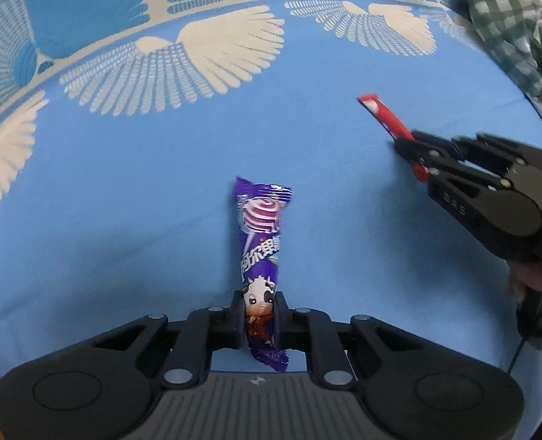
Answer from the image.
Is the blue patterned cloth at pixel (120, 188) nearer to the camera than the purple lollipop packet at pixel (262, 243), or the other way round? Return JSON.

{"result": "purple lollipop packet"}

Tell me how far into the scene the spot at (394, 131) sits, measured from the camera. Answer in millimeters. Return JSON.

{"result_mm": 213}

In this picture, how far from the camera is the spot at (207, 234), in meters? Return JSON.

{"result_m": 0.171}

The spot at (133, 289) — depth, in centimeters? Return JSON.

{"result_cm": 15.4}

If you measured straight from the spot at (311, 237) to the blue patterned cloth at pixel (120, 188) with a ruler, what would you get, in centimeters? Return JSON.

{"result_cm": 14.3}

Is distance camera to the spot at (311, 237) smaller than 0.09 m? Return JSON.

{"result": false}

